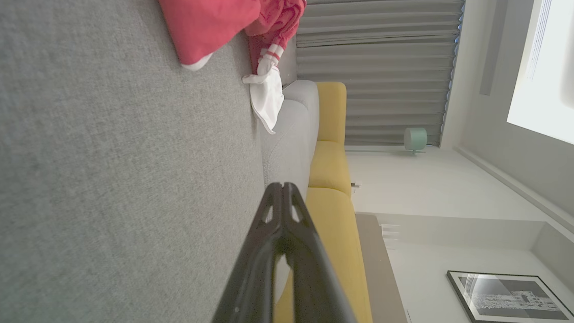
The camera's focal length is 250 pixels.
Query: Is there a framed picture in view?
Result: Yes, there is
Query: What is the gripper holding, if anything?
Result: Nothing
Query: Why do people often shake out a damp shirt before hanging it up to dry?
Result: Shaking it out helps remove wrinkles so it dries smoother.
Query: From the camera, how far is the point at (528, 232)?
Result: 1.89 meters
Query: Which is further off, the spot located at (438, 292) or the point at (338, 141)?
Result: The point at (338, 141)
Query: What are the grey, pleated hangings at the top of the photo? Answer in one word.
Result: Curtains
Query: Taking 0.36 meters as the threshold, is the point at (191, 168) beyond it from the camera? Return a boolean.
Result: False
